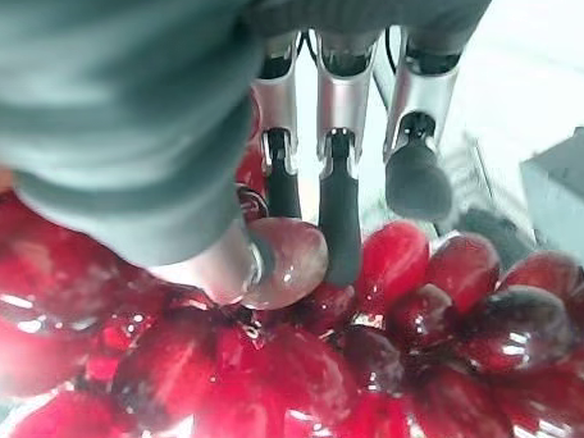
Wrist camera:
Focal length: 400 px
If you measured from the camera, would the spot at pixel 570,379 or the spot at pixel 218,192 be closer?

The spot at pixel 218,192 sits closer.

Is the spot at pixel 462,240 further back in the scene than the spot at pixel 81,21? Answer yes or no.

Yes

Kindly provide the distance between the spot at pixel 185,261 and the spot at pixel 196,235. (in cm)

approx 0.7 centimeters

Which sits closer to the camera, the spot at pixel 185,261 or the spot at pixel 364,284, in this frame?

The spot at pixel 185,261 is nearer.

Tell me the distance between the camera and the spot at pixel 196,235. (in cm)

Around 6.7 centimeters.

Distance from the spot at pixel 462,240 to the spot at pixel 218,192? (in cm)

Close to 9.3 centimeters.

